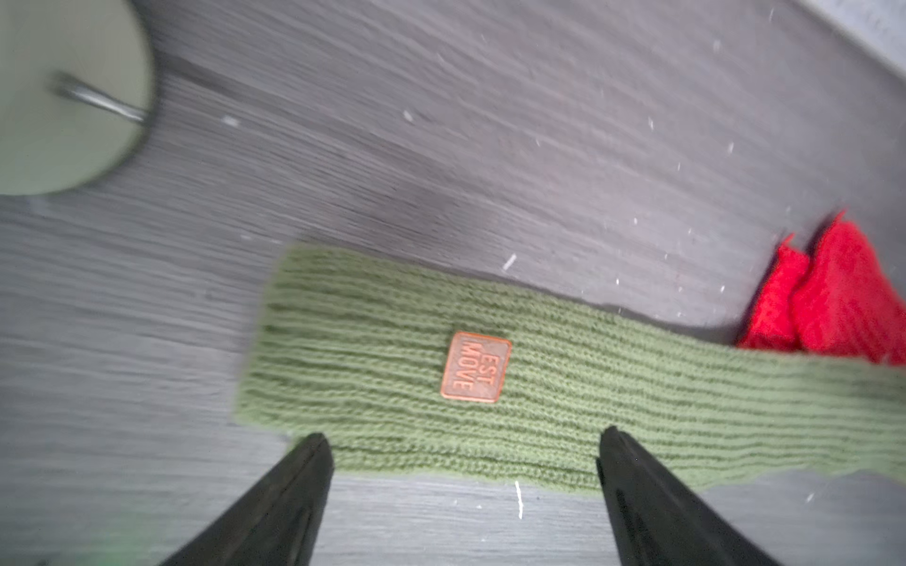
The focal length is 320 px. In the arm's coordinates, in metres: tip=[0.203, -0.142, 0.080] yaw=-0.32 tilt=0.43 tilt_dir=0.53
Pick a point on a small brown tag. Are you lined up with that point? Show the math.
Small brown tag: pixel (479, 354)
Where the gripper would land: (420, 362)
Gap right in the image ≈ 0.028 m
Gap up in the image ≈ 0.003 m
Image right, in the arm's axes = (cos(yaw), sin(yaw)) = (cos(-0.32), sin(-0.32)) = (0.949, -0.315)
Image up, in the arm's axes = (-sin(yaw), cos(yaw)) = (0.315, 0.949)
Move = gap right * image right + gap up * image up = 0.028 * (0.949, -0.315) + 0.003 * (0.315, 0.949) = (0.028, -0.006) m
New position = tip + move = (0.203, -0.142) + (0.028, -0.006) = (0.231, -0.148) m
Length of the move = sqrt(0.028^2 + (-0.006)^2) = 0.029 m
Lined up (within 0.02 m)? 0.029 >= 0.02, so no
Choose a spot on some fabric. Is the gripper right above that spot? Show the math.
Fabric: pixel (734, 413)
Where the gripper would land: (420, 362)
Gap right in the image ≈ 0.220 m
Gap up in the image ≈ -0.063 m
Image right, in the arm's axes = (cos(yaw), sin(yaw)) = (cos(-0.32), sin(-0.32)) = (0.949, -0.315)
Image up, in the arm's axes = (-sin(yaw), cos(yaw)) = (0.315, 0.949)
Move = gap right * image right + gap up * image up = 0.220 * (0.949, -0.315) + (-0.063) * (0.315, 0.949) = (0.189, -0.129) m
New position = tip + move = (0.203, -0.142) + (0.189, -0.129) = (0.392, -0.271) m
Length of the move = sqrt(0.189^2 + (-0.129)^2) = 0.229 m
Lined up (within 0.02 m)? 0.229 >= 0.02, so no
